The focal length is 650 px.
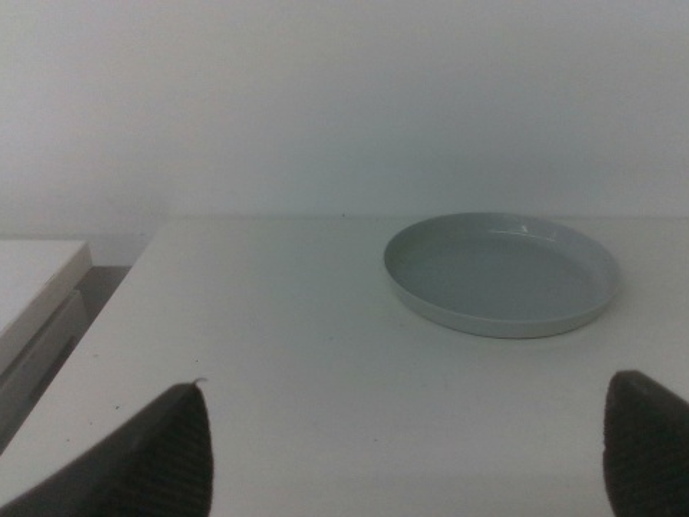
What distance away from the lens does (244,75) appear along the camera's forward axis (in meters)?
0.587

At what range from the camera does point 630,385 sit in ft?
0.346

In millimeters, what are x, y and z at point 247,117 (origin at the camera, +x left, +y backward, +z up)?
(88, -604, 130)

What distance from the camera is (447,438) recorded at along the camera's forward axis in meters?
0.363

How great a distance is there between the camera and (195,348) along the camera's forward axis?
0.449 meters

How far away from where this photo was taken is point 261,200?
642 mm

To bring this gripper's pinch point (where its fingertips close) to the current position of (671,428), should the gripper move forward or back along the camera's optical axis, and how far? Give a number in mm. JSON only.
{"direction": "back", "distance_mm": 28}

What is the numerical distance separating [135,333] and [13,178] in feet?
0.893

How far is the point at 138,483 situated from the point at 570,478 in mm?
294

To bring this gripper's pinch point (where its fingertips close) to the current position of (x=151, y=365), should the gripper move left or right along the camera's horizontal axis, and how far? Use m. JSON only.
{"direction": "left", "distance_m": 0.136}

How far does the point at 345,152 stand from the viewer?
615 mm

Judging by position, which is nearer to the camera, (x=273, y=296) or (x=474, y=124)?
(x=273, y=296)

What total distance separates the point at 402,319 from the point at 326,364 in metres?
0.075

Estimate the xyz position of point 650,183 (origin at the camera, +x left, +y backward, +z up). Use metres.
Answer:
(-0.299, -0.621, 0.074)

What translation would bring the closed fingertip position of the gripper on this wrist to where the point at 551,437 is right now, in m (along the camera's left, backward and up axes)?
(-0.105, -0.242, -0.070)

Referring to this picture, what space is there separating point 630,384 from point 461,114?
0.515 meters

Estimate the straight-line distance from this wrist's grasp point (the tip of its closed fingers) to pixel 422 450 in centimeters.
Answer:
25.0

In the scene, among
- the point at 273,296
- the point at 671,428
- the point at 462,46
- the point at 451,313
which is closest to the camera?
the point at 671,428

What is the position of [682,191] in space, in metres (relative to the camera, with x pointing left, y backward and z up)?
(-0.333, -0.624, 0.066)

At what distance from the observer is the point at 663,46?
22.14 inches

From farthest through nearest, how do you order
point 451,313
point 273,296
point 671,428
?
point 273,296
point 451,313
point 671,428

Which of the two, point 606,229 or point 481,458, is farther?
point 606,229

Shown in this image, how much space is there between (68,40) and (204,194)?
0.173 m

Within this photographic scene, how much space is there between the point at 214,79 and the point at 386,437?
37.0 centimetres

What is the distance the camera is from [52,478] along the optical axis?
0.088 m

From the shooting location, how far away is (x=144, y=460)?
93mm

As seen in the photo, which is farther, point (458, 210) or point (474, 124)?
point (458, 210)
